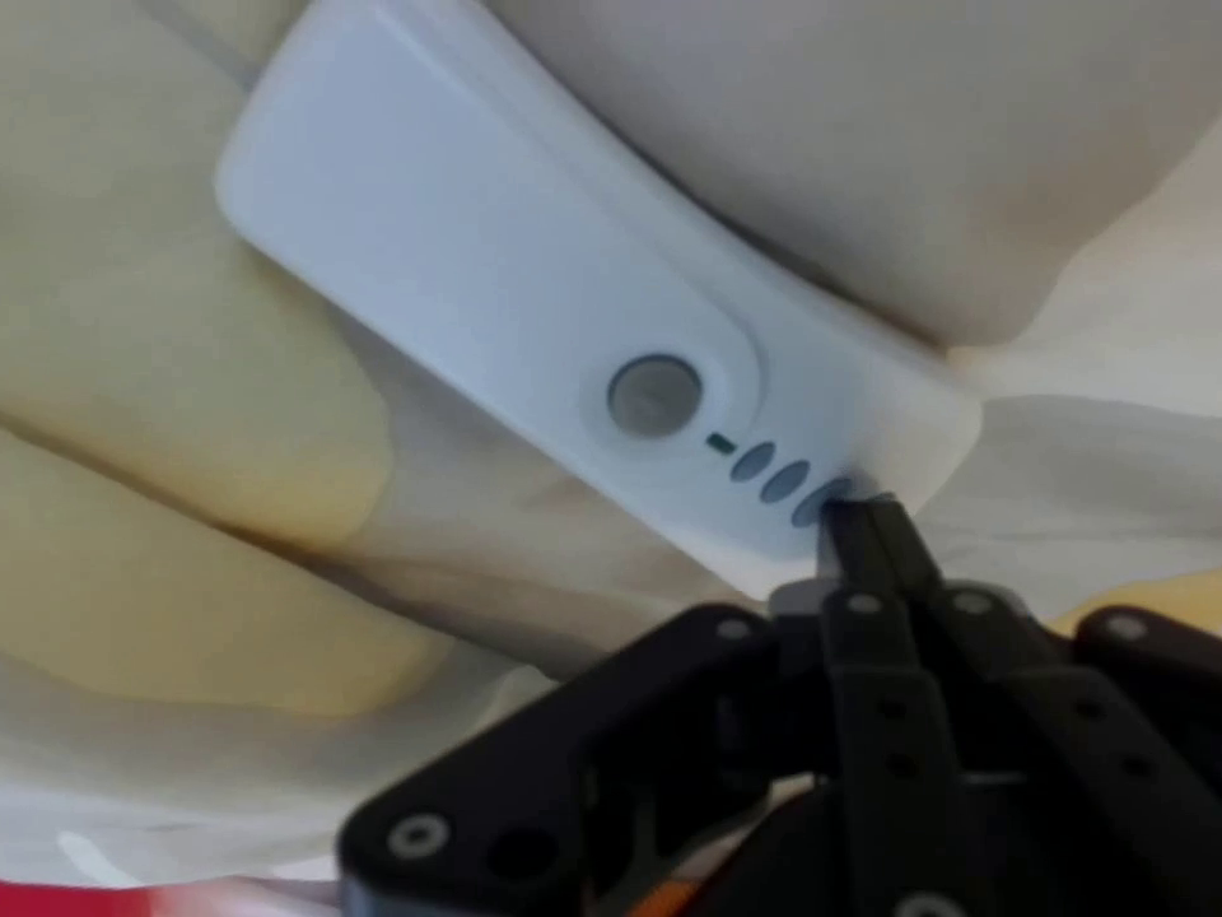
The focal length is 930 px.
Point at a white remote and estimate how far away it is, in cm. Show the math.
Location: (477, 243)
Edge pixels: (275, 56), (863, 491)
Apparent span = √((863 − 275)² + (491 − 56)²) = 731 px
True span ≈ 11.3 cm
Distance = focal length × true span ÷ apparent span = 930 × 11.3 ÷ 731 = 14.4 cm
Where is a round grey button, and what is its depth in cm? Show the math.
Location: (653, 396)
Edge pixels: (607, 397), (702, 397)
Apparent span = 702 − 607 = 95 px
True span ≈ 1.5 cm
Distance = focal length × true span ÷ apparent span = 930 × 1.5 ÷ 95 = 14.7 cm
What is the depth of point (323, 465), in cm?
16.4
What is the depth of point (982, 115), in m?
0.137
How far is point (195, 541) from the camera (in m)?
0.156
